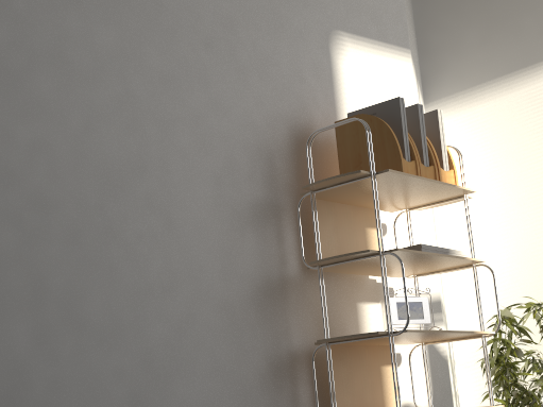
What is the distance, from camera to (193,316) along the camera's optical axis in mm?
2742

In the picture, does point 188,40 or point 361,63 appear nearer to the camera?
point 188,40

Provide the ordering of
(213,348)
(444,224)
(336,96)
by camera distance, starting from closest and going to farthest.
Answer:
(213,348) < (336,96) < (444,224)

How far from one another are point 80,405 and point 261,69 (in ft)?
4.58

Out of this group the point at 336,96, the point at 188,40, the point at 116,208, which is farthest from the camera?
the point at 336,96

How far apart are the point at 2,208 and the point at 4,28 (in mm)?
485

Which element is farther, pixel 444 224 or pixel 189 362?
pixel 444 224

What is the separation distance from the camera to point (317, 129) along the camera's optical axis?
3431mm

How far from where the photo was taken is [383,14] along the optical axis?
13.0ft

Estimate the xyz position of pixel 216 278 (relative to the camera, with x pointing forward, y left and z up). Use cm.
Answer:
(285, 17, -23)

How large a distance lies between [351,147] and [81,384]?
1315mm

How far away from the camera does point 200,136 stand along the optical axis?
2.93 m

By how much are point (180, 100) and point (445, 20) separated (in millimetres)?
2409

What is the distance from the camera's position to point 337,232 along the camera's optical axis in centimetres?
328

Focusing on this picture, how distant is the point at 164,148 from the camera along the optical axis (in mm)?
2797

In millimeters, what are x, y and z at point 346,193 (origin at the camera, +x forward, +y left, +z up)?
(3189, -252, 31)

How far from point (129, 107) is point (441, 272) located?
1341mm

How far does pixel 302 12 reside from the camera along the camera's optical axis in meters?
3.51

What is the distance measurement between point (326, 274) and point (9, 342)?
1.34m

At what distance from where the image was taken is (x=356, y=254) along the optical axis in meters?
2.89

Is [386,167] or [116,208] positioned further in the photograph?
[386,167]

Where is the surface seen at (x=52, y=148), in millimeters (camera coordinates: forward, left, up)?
(2468, 577, 146)

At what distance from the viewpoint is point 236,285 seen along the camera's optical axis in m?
2.91
